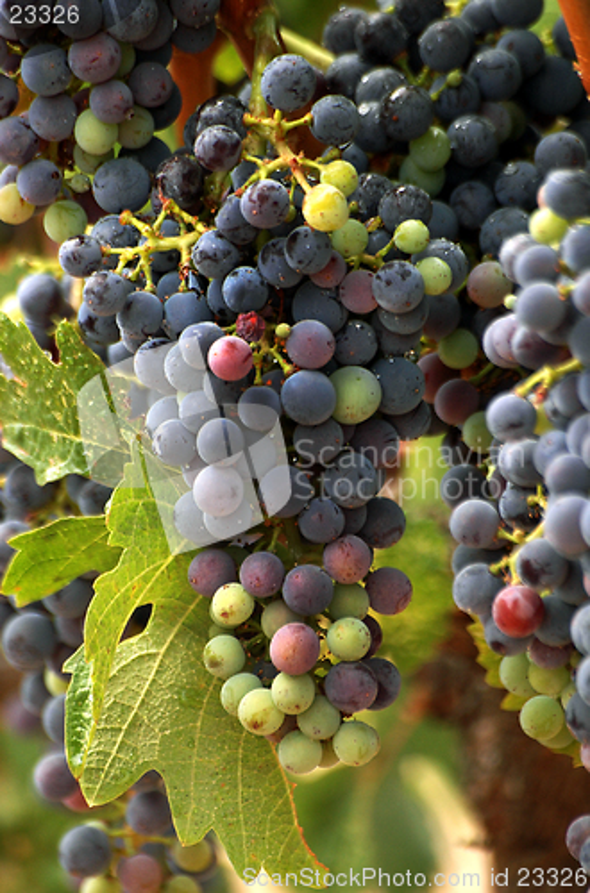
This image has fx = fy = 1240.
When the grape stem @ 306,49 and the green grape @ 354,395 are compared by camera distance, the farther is the grape stem.
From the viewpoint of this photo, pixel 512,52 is 334 millimeters away.
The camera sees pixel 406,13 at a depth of 341 millimeters.
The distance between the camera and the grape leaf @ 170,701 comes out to 321 millimeters.
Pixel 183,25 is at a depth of 329 millimeters.
